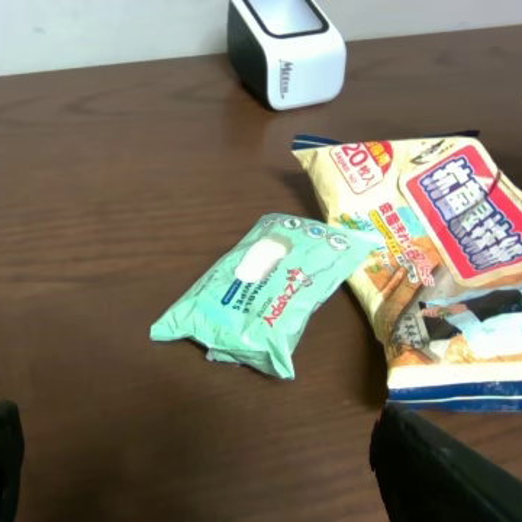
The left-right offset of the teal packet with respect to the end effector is 26 mm right.
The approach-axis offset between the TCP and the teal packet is 135 mm.
